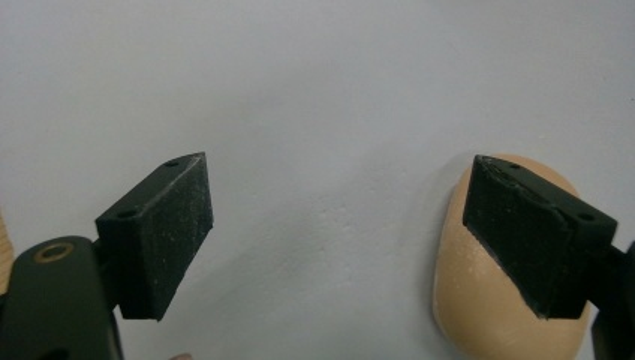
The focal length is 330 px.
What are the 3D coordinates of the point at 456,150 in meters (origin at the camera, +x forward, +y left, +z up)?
(0.172, -0.074, 0.015)

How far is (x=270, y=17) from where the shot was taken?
0.661 ft

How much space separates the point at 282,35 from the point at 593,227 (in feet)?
0.592

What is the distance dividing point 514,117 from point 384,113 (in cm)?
7.6

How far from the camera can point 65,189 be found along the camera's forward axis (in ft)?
0.485

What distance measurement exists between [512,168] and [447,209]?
7.1 cm

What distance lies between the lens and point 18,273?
6.0 centimetres

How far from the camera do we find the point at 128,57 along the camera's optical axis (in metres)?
0.181

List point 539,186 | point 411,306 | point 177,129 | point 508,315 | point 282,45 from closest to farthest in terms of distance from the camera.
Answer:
point 539,186 → point 508,315 → point 411,306 → point 177,129 → point 282,45

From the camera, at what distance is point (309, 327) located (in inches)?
5.17

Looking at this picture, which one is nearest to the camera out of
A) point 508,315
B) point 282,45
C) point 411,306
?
point 508,315

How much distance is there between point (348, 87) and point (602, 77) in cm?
16.3

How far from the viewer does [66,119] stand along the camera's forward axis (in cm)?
16.3

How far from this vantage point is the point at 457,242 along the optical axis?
0.426ft

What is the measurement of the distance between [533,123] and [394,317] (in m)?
0.136

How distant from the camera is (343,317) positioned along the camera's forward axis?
134mm

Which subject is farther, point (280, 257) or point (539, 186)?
point (280, 257)

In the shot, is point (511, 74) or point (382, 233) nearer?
point (382, 233)

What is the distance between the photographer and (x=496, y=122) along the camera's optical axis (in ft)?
0.595

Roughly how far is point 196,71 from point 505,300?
18.3 centimetres

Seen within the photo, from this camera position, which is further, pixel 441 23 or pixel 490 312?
pixel 441 23

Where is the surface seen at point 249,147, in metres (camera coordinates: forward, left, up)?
(0.163, 0.033, 0.016)

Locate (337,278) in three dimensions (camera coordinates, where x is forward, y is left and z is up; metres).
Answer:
(0.140, -0.009, -0.043)
